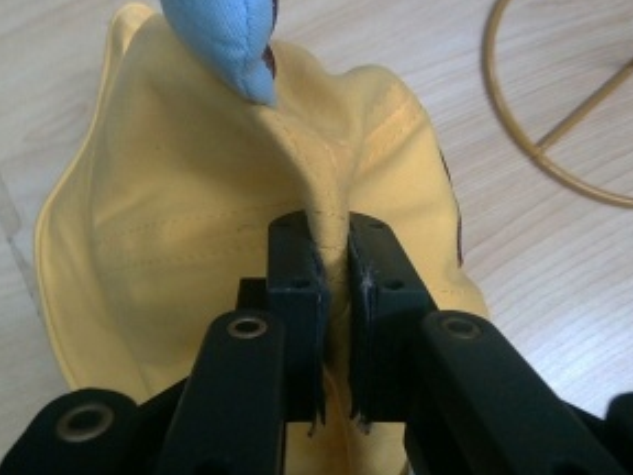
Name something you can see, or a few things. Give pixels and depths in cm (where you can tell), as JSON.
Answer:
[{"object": "yellow fabric", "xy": [332, 232], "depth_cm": 9.8}, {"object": "blue ear", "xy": [223, 25]}]

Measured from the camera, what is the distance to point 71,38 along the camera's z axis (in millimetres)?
256

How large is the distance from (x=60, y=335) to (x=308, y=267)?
17.0cm

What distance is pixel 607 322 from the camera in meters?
0.25

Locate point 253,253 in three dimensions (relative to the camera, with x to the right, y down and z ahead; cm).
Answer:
(-1.8, 0.5, 13.3)

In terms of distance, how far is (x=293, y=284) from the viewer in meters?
0.08

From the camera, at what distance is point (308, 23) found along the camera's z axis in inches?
10.61

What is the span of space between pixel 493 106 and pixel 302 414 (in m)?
0.23

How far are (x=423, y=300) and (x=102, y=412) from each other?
0.170ft

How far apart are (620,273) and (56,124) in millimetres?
303

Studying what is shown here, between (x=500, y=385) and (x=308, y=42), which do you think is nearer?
(x=500, y=385)

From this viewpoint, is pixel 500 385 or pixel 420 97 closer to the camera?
pixel 500 385

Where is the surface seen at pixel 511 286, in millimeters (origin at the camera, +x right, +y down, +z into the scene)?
(97, 25, 246)

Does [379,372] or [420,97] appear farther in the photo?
[420,97]

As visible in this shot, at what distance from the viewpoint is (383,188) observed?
14.6 cm

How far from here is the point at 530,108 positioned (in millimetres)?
267

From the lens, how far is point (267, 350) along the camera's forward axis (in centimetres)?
6.8

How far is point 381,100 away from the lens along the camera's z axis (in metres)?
0.15
